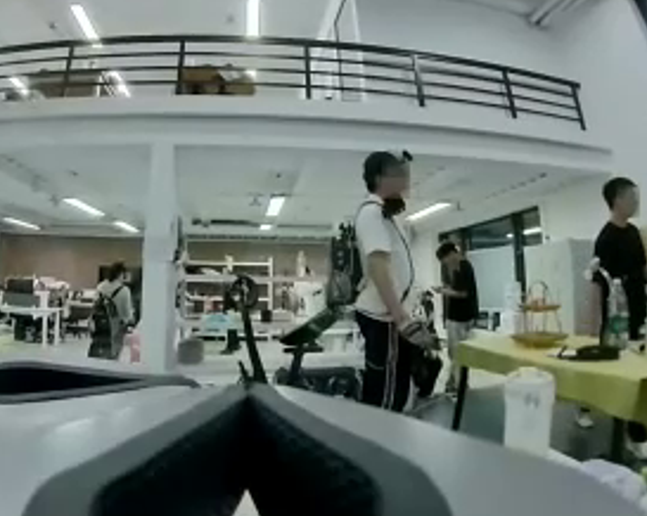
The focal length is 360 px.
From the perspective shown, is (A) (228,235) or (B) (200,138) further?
(A) (228,235)

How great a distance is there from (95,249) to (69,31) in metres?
4.450

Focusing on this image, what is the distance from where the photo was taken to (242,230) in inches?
227.21

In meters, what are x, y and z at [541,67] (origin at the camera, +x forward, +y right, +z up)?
(4.376, 3.163, 2.523)

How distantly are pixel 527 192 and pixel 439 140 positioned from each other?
264.3 cm

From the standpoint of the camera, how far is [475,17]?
4.220 meters

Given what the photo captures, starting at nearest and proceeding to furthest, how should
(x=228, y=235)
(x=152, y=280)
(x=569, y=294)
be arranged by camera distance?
1. (x=152, y=280)
2. (x=569, y=294)
3. (x=228, y=235)

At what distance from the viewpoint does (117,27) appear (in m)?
4.901

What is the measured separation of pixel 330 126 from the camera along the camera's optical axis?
10.787 feet

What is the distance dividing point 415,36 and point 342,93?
1340mm

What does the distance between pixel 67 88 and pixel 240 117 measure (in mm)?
2073

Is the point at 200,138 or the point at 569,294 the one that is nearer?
the point at 200,138

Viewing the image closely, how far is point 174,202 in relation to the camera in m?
2.945

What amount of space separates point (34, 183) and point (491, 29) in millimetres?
7006

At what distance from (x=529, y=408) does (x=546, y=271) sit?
16.530 ft

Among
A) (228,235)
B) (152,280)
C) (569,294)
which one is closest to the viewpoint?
(152,280)

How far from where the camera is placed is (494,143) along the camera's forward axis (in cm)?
371.2

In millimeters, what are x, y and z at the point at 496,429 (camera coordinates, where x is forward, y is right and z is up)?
(2748, 1407, -1377)

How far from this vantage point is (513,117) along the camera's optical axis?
406.1cm

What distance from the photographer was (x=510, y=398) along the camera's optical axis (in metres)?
0.649

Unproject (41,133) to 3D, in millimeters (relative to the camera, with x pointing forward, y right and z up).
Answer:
(2641, -2703, 1167)

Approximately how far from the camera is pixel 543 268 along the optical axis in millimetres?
4886

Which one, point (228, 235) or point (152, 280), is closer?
point (152, 280)
